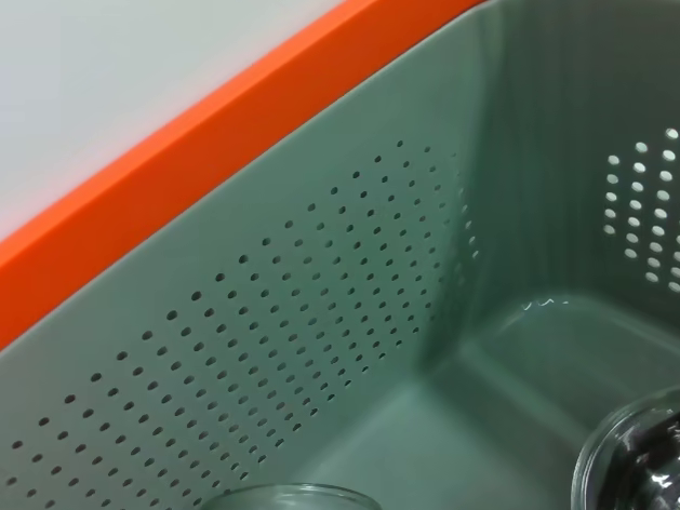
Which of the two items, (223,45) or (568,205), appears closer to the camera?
(223,45)

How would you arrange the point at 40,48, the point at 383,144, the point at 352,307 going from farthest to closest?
the point at 352,307 > the point at 383,144 > the point at 40,48

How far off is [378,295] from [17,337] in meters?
0.142

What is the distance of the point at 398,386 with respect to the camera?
0.322 metres

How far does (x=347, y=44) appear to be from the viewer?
0.205 meters

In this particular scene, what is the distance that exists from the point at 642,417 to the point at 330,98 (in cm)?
14.2

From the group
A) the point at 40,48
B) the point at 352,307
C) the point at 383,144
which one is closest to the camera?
the point at 40,48

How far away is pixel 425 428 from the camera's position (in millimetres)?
312

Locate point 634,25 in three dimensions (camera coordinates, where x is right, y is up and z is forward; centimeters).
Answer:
(9.3, 7.3, 21.3)

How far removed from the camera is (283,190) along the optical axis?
218 millimetres

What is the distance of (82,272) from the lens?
0.189 metres

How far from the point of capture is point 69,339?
0.196 metres

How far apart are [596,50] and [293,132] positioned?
0.351ft

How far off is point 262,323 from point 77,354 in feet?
0.222

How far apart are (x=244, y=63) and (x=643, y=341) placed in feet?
0.731

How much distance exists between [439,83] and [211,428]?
15.5cm

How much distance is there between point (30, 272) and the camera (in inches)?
7.07

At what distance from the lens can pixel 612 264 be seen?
0.983 feet

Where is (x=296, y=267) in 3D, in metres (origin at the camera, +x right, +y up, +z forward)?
(-0.016, -0.005, 0.240)

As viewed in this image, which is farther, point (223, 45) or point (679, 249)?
point (679, 249)

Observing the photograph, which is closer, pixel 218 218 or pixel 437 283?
pixel 218 218

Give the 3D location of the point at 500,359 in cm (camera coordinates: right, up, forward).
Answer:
(7.8, -5.1, 32.3)

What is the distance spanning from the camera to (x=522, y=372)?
0.316 metres
